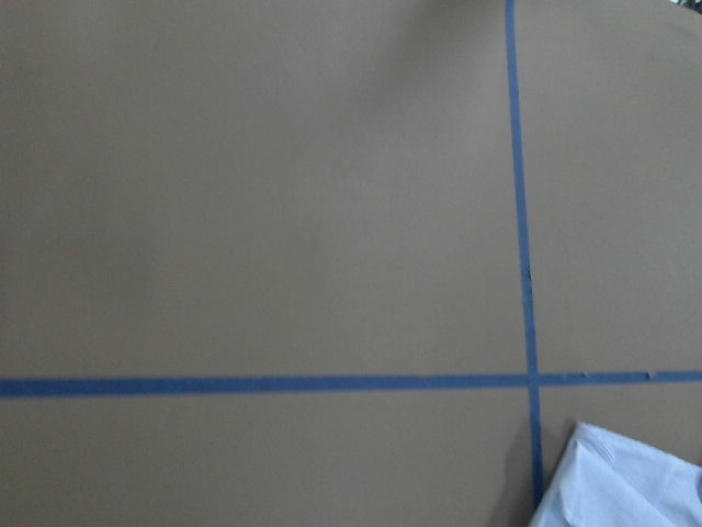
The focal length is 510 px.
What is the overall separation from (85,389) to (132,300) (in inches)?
2.01

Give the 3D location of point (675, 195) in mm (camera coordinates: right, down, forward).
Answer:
(307, -67, 483)

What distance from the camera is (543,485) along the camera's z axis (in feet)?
1.198

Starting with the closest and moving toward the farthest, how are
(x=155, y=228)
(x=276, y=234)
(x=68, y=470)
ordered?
(x=68, y=470) → (x=155, y=228) → (x=276, y=234)

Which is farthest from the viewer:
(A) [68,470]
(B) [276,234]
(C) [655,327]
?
(C) [655,327]

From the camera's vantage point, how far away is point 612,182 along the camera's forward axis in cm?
45.0

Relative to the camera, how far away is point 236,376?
296 millimetres

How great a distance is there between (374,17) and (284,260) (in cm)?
20.1

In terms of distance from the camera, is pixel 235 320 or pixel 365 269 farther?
pixel 365 269

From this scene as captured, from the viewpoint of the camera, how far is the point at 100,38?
0.298 m

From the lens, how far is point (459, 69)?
1.326ft

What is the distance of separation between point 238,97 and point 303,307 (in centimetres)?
14.1

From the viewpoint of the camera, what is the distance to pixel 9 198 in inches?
10.46

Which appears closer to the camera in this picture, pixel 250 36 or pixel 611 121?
pixel 250 36

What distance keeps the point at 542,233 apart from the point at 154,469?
1.051 feet

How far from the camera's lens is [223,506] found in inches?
11.09

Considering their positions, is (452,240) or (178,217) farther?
(452,240)

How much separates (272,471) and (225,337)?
8.2 cm

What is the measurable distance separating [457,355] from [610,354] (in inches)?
5.84

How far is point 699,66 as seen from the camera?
0.542 m

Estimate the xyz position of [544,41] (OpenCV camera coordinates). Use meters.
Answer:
(0.170, -0.199, 0.449)

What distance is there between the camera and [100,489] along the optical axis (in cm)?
26.1

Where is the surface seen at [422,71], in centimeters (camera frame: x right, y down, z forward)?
(5.4, -14.8, 38.9)
